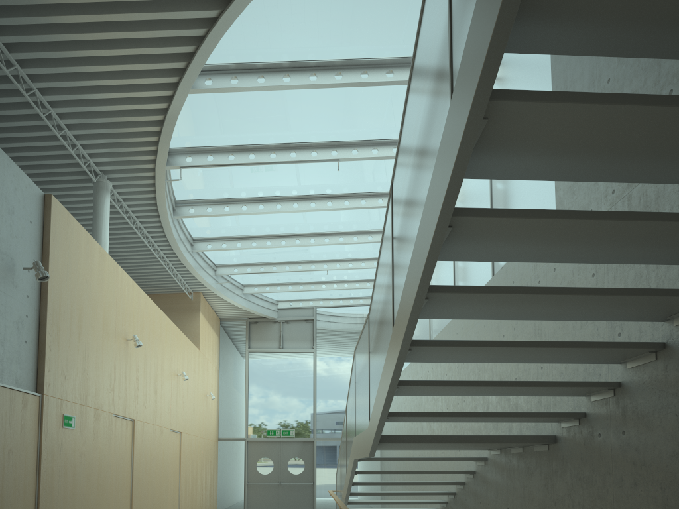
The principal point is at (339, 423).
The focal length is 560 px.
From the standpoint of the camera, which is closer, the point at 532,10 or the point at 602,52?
the point at 532,10

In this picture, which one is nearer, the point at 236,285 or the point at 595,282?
the point at 595,282

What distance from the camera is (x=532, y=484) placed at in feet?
17.1

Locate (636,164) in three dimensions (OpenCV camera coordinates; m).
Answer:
(1.14, -0.99, 2.16)

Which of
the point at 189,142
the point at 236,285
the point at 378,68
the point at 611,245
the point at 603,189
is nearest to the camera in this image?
the point at 611,245

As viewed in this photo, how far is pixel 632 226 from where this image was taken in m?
2.34

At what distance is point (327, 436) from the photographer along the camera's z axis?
16445 millimetres

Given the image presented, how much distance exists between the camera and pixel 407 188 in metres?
2.98

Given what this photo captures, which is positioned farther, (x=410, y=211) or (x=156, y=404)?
(x=156, y=404)

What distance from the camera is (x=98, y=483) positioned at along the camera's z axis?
7.05 m

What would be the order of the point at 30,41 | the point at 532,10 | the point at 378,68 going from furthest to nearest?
the point at 378,68 → the point at 30,41 → the point at 532,10

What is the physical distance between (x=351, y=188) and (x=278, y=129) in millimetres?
2206

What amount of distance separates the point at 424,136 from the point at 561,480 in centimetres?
308

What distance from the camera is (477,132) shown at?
1822 mm

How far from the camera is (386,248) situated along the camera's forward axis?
3.78m

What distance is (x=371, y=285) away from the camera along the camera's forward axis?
15.1 metres

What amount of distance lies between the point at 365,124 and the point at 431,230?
6410 mm

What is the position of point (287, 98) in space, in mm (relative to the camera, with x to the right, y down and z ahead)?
(-653, -4077, 7071)

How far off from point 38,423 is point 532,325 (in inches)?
191

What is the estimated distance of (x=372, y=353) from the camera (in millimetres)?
4598

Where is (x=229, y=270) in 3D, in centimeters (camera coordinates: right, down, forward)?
(-258, -359, 1322)

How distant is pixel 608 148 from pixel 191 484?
11590 mm

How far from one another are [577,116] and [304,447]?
14.8m
